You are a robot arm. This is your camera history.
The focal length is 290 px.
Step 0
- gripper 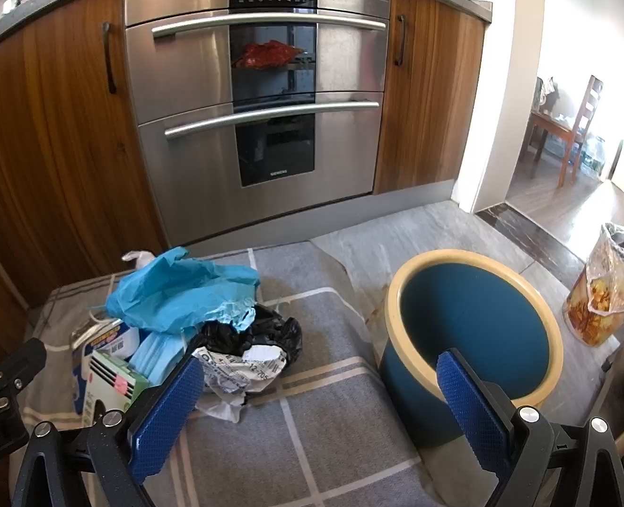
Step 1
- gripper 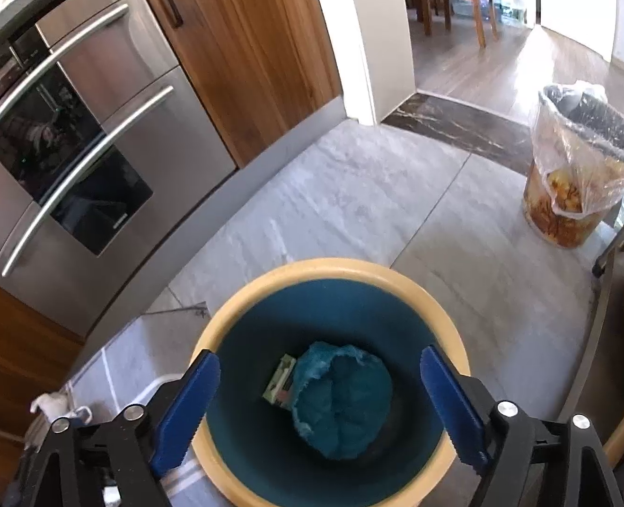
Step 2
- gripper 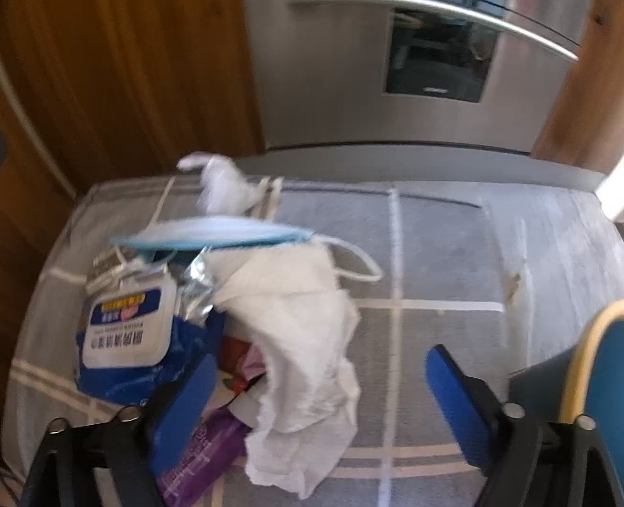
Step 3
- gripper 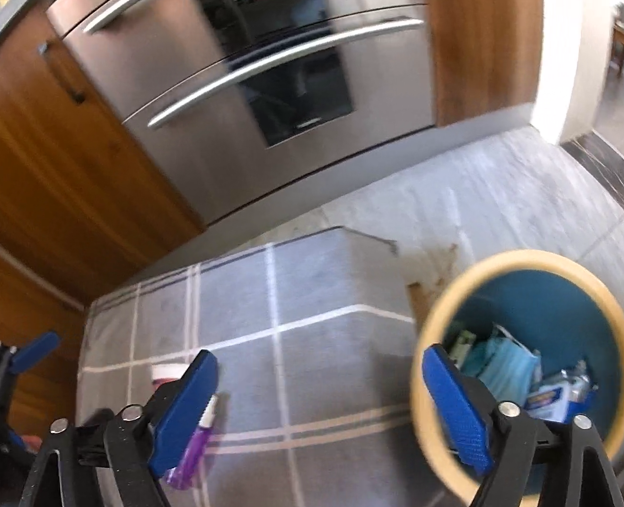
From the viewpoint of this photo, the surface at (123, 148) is 423 millimeters away.
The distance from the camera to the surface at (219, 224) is 650 millimeters.
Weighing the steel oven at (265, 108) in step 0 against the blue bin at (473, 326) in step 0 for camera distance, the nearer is the blue bin.
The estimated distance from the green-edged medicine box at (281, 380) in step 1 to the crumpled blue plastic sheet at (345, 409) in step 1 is 105 millimeters.
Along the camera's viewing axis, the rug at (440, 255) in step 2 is 236 millimeters out.
